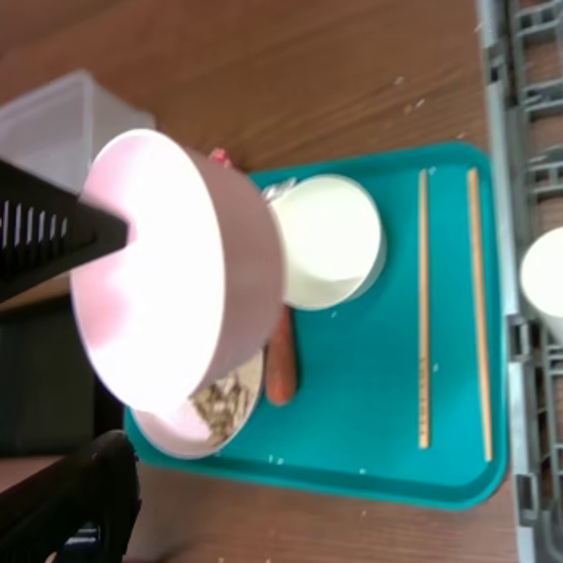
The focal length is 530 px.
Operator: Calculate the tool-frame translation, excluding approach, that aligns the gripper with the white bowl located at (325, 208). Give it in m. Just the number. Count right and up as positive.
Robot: -0.030, -0.073
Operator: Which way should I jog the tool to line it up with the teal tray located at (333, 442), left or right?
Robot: left
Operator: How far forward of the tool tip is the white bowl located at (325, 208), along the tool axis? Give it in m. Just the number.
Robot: 0.375
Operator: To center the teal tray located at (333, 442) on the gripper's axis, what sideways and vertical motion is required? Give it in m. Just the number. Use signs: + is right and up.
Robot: -0.022, -0.267
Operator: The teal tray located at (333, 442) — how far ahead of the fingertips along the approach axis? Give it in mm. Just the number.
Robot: 294
